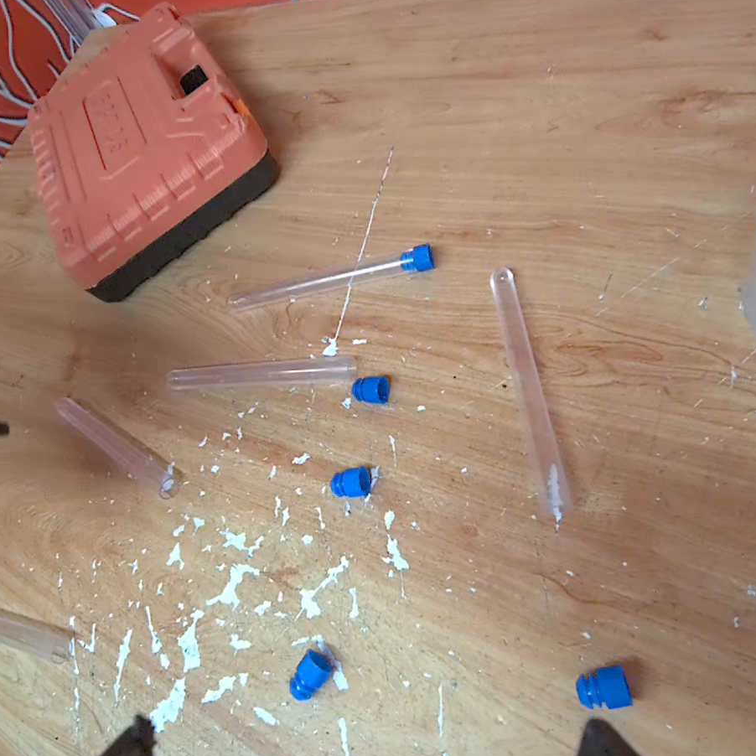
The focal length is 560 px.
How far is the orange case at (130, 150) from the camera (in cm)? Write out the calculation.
True size ≈ 18.9 cm
Edge pixels: (47, 214), (228, 77)
Size in the image = √((228 - 47)² + (214 - 77)²) = 227 px
Depth = focal length × true size / size in the image = 560 × 18.9 / 227 = 46.6 cm
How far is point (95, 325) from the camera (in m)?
0.494
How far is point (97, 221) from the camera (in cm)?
45.2
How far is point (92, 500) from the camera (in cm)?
41.0
